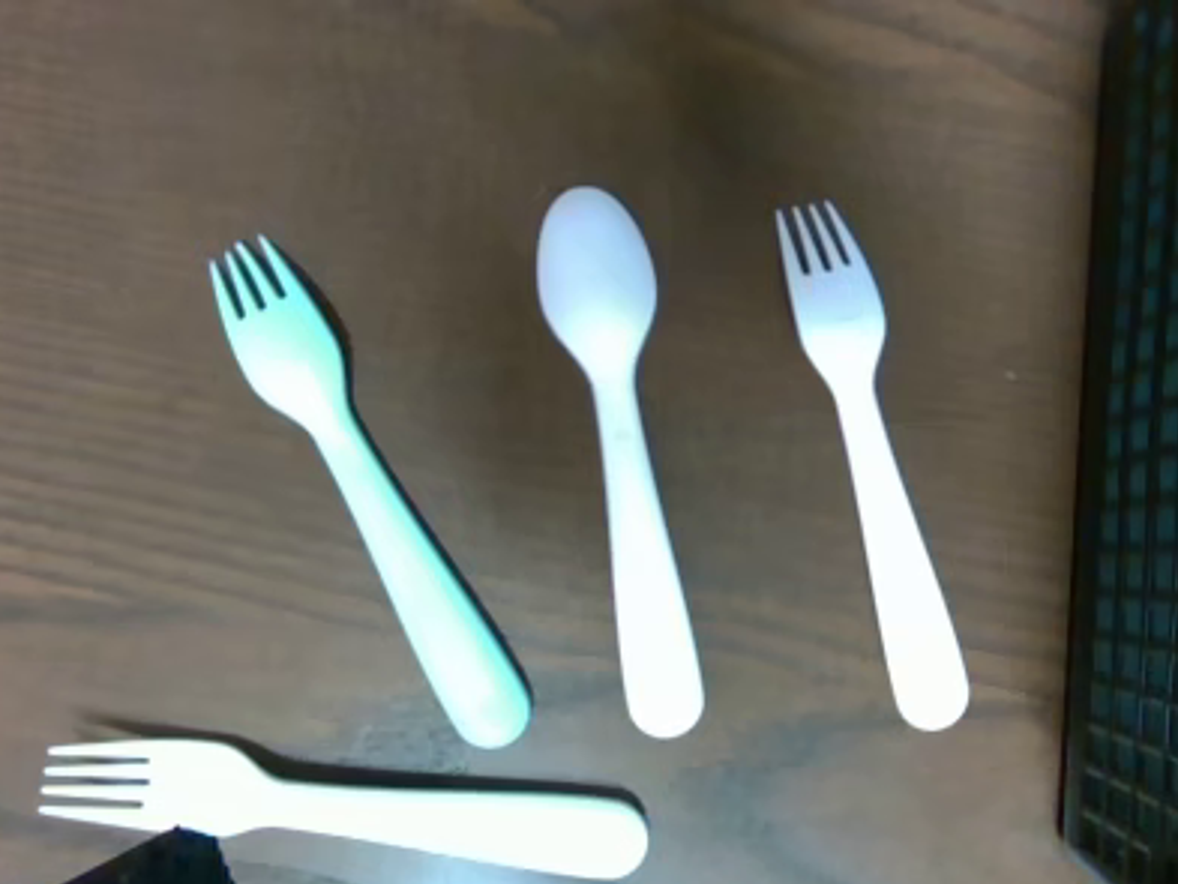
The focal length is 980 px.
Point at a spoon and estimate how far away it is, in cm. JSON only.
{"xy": [591, 253], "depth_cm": 27.7}
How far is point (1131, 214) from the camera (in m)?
0.274
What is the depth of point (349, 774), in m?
0.274
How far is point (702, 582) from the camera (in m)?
0.284
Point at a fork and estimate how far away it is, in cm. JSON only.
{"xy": [831, 283], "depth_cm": 28.4}
